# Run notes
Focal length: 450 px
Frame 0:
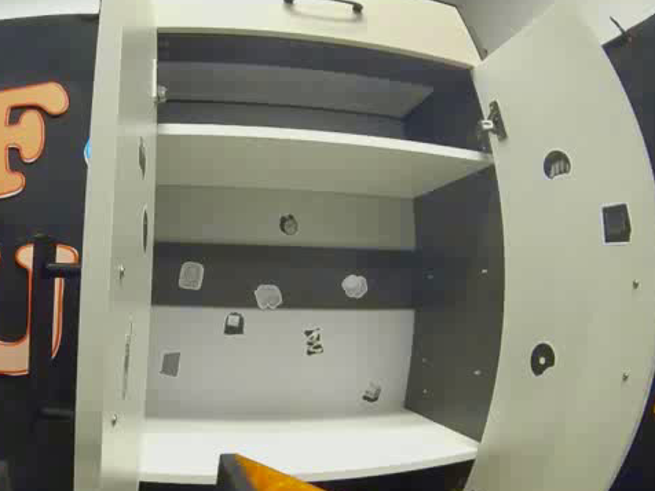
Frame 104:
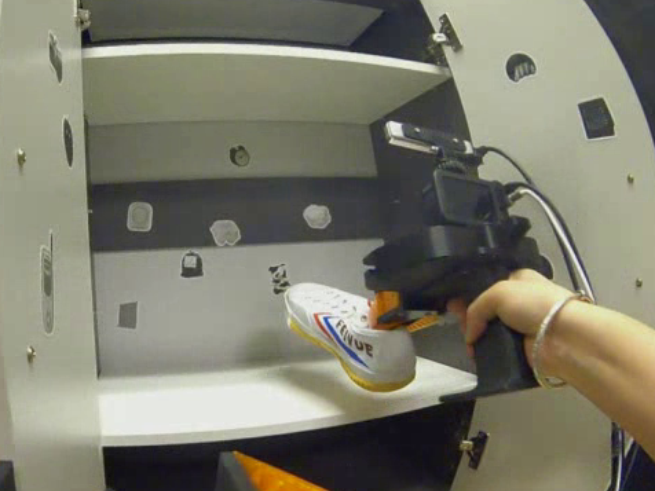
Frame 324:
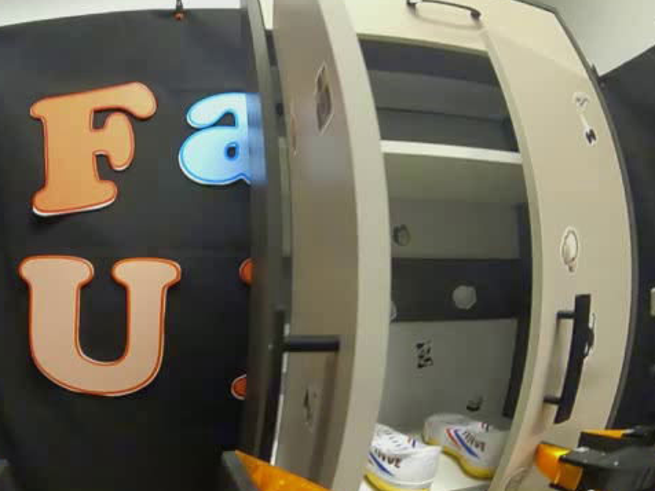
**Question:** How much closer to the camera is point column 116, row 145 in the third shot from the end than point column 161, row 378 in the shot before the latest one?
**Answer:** 13.9 inches

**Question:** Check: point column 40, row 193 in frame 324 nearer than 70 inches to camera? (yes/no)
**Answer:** yes

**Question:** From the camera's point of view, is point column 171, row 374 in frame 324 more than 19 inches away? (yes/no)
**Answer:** yes

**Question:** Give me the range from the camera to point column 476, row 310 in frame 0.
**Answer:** 26.2 inches

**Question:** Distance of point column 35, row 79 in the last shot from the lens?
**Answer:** 30.3 inches

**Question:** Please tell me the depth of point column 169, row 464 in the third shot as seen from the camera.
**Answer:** 29.1 inches

